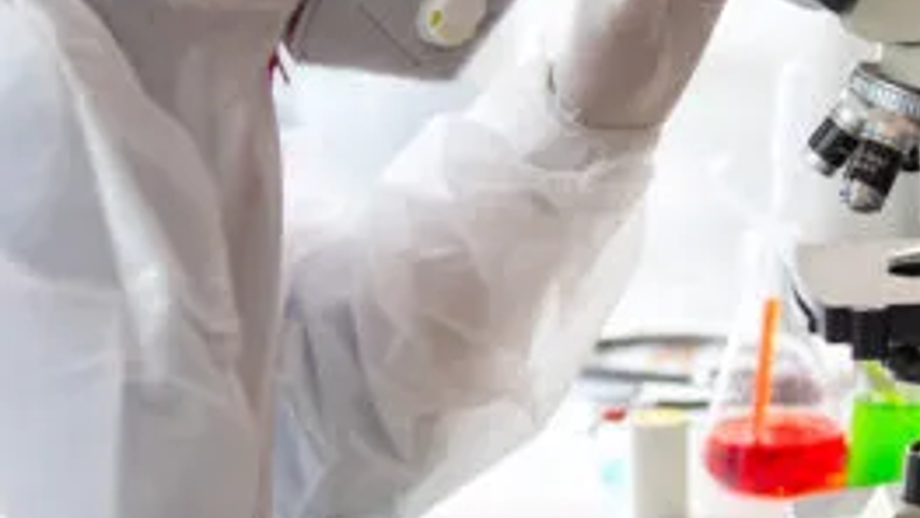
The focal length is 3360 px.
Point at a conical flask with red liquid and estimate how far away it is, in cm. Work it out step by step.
Pixel: (774, 411)
Edge pixels: (760, 299), (785, 495)
Size in pixels = √((785 - 760)² + (495 - 299)²) = 198 px
Real size ≈ 9.0 cm
Depth = focal length × real size / size in pixels = 3360 × 9.0 / 198 = 152.7 cm
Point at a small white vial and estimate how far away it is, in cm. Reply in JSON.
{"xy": [659, 467], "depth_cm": 148.8}
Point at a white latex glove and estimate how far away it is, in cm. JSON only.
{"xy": [638, 26], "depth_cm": 141.7}
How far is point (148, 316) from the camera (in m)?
1.207
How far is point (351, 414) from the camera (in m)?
1.451
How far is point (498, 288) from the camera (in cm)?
145.2
